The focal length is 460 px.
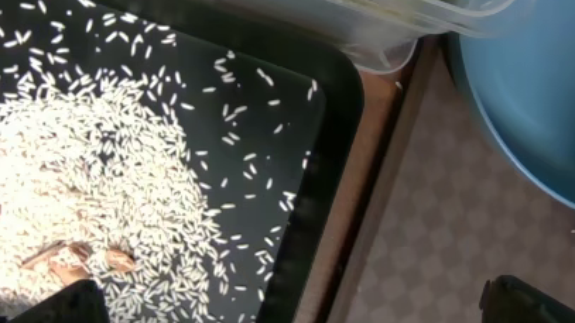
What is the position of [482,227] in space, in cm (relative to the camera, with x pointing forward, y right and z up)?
(26.6, 11.3, -3.8)

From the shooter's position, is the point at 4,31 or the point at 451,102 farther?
the point at 451,102

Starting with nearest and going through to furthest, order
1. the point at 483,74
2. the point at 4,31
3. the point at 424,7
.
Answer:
the point at 424,7
the point at 4,31
the point at 483,74

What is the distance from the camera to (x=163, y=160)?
0.792ft

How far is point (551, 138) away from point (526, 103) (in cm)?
2.6

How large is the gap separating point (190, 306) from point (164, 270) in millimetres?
24

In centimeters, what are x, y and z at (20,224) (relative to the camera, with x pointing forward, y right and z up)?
(23.3, -13.5, -3.2)

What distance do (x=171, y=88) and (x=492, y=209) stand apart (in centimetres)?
19.3

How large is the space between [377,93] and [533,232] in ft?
0.41

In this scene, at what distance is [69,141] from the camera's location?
23.5 cm

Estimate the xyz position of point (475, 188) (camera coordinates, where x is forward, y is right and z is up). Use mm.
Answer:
(264, 108, -15)

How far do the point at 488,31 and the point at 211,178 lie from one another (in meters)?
0.15

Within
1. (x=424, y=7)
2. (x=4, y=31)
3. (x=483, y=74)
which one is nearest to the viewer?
(x=424, y=7)

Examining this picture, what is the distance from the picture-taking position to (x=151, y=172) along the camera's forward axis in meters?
0.24

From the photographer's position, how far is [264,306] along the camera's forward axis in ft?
0.83

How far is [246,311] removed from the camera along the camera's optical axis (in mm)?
252

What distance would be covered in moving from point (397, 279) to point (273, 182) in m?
0.09

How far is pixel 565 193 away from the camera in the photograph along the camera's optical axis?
0.756ft

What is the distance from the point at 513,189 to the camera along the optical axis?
0.876 feet

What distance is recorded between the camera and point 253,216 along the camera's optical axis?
249 millimetres

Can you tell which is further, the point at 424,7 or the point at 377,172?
the point at 377,172

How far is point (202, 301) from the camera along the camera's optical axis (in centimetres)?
24.8
